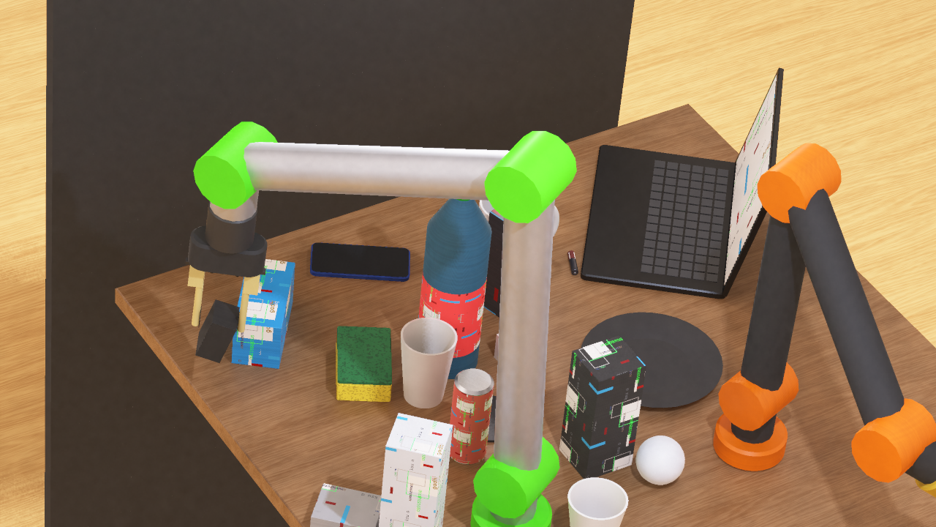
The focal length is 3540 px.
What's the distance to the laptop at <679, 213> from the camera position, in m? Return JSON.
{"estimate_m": 5.21}
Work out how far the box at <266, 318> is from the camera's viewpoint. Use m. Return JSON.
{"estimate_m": 4.86}
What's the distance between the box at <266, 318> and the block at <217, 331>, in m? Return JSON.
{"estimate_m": 0.13}
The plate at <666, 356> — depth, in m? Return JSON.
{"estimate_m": 4.98}
